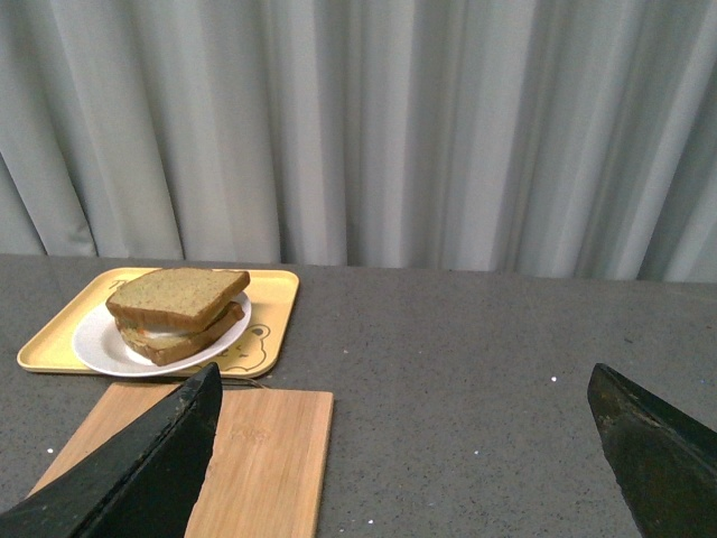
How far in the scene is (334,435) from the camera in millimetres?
430

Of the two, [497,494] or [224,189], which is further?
[224,189]

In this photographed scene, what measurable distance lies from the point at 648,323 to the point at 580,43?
379 mm

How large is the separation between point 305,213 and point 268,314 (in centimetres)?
18.3

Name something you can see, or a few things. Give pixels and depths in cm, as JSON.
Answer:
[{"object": "plate", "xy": [93, 346], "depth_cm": 50.4}]

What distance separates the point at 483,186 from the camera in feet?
2.163

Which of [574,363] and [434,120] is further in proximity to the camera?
[434,120]

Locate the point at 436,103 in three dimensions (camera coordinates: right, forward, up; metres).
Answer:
(0.110, 0.632, 0.243)

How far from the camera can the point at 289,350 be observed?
1.782ft

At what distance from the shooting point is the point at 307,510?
342mm

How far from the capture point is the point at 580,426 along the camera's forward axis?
441 millimetres

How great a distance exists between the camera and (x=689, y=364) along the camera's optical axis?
1.710ft

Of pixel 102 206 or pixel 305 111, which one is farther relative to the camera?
pixel 102 206

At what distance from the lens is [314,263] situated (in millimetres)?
747

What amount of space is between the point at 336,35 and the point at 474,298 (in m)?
0.405

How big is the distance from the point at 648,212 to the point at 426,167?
329mm

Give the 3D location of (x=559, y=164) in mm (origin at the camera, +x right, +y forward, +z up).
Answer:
(294, 652, 162)

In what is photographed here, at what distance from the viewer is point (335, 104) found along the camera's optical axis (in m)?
0.622
